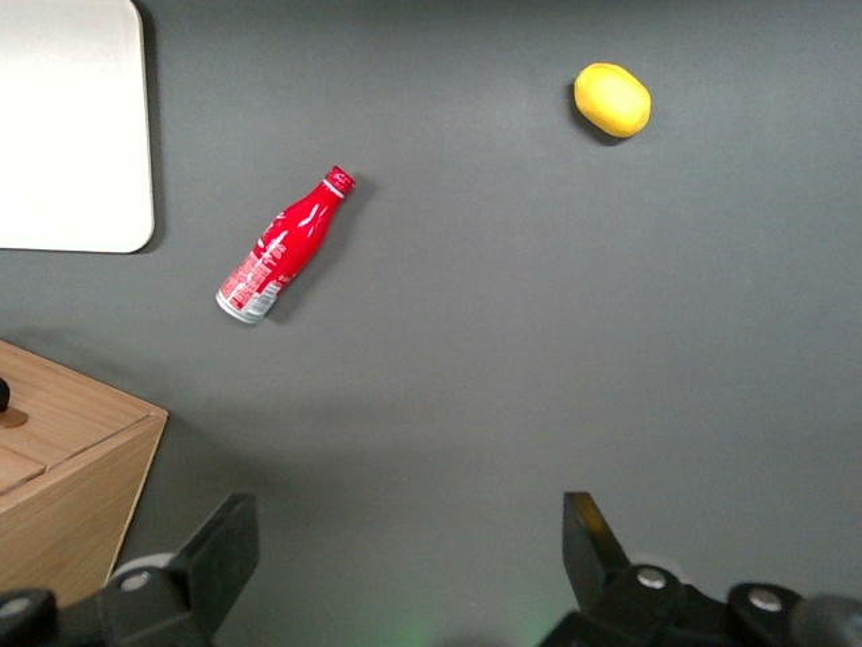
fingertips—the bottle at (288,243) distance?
approx. 0.414 m

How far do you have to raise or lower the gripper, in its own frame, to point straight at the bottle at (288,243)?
0.087 m up

